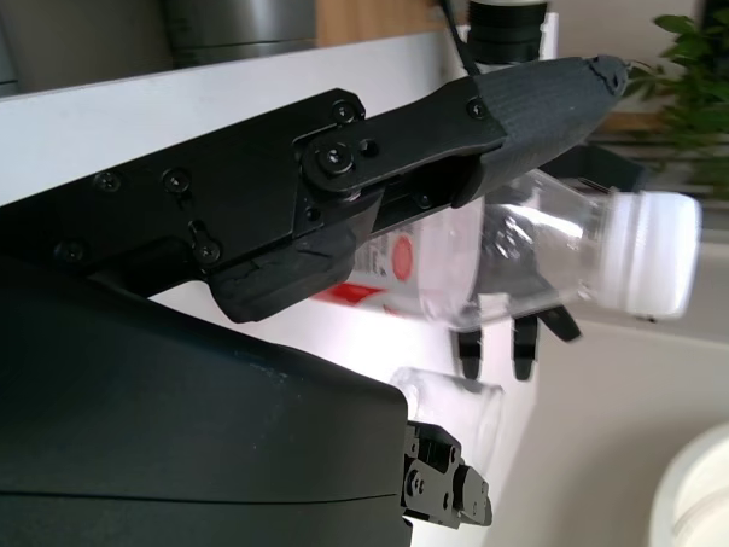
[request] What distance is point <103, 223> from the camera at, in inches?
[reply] 2.6 in
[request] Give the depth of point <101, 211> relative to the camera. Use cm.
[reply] 6.7 cm
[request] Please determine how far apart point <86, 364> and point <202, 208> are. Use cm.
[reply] 2.8 cm
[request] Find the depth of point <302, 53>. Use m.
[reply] 0.252 m
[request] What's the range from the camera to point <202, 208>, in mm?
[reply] 71 mm
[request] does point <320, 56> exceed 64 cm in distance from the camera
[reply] no
